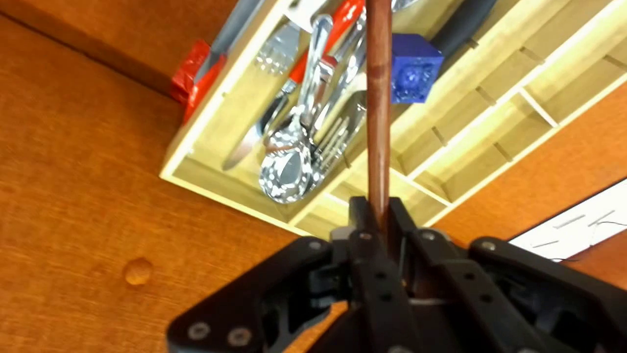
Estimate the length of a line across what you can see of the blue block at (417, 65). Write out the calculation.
Physical size ≈ 5.7 cm
Opposite edges: (416, 102), (418, 34)
Size in the image = √((418 − 416)² + (102 − 34)²) = 68 px
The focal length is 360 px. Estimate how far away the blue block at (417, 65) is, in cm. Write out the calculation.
Depth = focal length × physical size ÷ size in the image = 360 × 5.7 ÷ 68 = 30.2 cm
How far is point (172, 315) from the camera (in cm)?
32.4
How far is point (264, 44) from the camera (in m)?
0.286
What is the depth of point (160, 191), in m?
0.356
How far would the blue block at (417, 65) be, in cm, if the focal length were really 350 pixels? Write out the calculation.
Depth = focal length × physical size ÷ size in the image = 350 × 5.7 ÷ 68 = 29.3 cm
